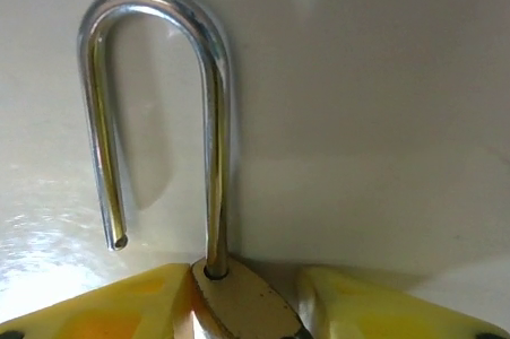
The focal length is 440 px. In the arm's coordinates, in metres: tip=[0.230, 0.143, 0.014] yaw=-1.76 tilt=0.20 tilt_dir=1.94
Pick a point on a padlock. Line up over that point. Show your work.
Padlock: pixel (247, 324)
Going straight down, the gripper lands at: (252, 285)
Error right in the image ~ 0.001 m
Error up in the image ~ 0.006 m (measured parallel to the ground, though from here the point appears below the landing spot)
Image right, in the arm's axes = (cos(yaw), sin(yaw)) = (cos(-1.76), sin(-1.76)) = (-0.188, -0.982)
Image up, in the arm's axes = (-sin(yaw), cos(yaw)) = (0.982, -0.188)
Move = error right * image right + error up * image up = 0.001 * (-0.188, -0.982) + 0.006 * (0.982, -0.188) = (0.006, -0.002) m
New position = tip + move = (0.230, 0.143) + (0.006, -0.002) = (0.236, 0.141) m
Length of the move = sqrt(0.006**2 + (-0.002)**2) = 0.006 m
Lined up before moving (within 0.02 m)? 0.006 < 0.02, so yes
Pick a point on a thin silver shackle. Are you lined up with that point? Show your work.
Thin silver shackle: pixel (158, 14)
Going straight down, the gripper lands at: (252, 285)
Error right in the image ~ -0.014 m
Error up in the image ~ 0.058 m
Image right, in the arm's axes = (cos(yaw), sin(yaw)) = (cos(-1.76), sin(-1.76)) = (-0.188, -0.982)
Image up, in the arm's axes = (-sin(yaw), cos(yaw)) = (0.982, -0.188)
Move = error right * image right + error up * image up = -0.014 * (-0.188, -0.982) + 0.058 * (0.982, -0.188) = (0.060, 0.003) m
New position = tip + move = (0.230, 0.143) + (0.060, 0.003) = (0.290, 0.146) m
Length of the move = sqrt(0.060**2 + 0.003**2) = 0.060 m
Lined up (within 0.02 m)? 0.060 >= 0.02, so no
